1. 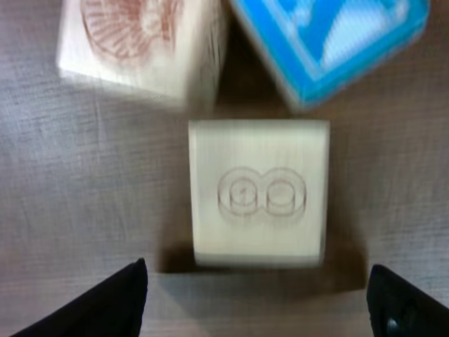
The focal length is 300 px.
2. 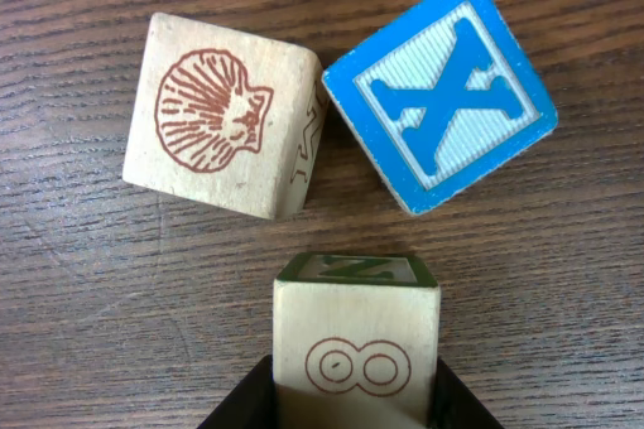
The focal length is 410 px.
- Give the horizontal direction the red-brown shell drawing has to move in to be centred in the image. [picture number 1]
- right
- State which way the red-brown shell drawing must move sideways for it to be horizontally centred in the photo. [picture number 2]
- right
